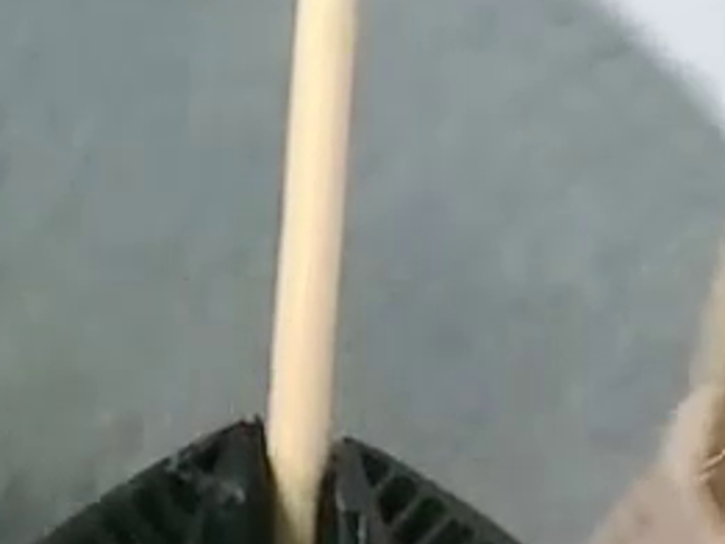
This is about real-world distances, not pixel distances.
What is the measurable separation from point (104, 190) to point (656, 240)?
0.237 m

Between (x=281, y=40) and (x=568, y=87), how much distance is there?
0.454 feet

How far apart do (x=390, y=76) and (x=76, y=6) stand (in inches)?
5.73

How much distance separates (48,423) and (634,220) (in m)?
0.267

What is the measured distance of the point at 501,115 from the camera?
578 mm

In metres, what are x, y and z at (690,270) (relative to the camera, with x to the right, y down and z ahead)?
(0.141, -0.001, 0.543)

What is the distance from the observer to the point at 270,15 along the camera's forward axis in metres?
0.588

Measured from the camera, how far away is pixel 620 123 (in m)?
0.592

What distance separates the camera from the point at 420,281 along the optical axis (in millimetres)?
510

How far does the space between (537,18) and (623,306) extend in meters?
0.174

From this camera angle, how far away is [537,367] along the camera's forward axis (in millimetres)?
497

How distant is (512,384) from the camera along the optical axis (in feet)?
1.604

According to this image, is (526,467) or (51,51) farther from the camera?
(51,51)

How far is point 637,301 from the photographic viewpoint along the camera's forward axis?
1.727 ft

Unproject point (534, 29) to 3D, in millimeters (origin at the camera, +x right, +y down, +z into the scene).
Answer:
(85, -120, 619)

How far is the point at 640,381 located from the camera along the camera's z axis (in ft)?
1.647

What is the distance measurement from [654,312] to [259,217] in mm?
168

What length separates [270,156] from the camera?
53.5 cm

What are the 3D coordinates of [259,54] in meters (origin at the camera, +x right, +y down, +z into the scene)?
(-0.047, -0.100, 0.571)
